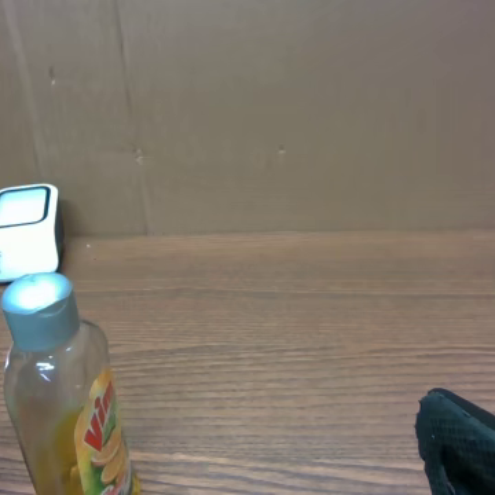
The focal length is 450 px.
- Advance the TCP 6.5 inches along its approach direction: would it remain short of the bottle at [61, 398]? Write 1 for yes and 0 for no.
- 0
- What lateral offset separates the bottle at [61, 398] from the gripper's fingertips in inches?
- Left 2.6 inches.
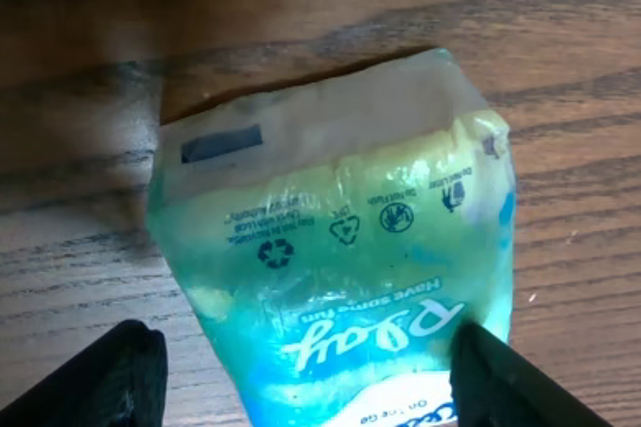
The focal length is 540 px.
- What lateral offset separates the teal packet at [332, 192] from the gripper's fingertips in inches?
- Right 0.2 inches.
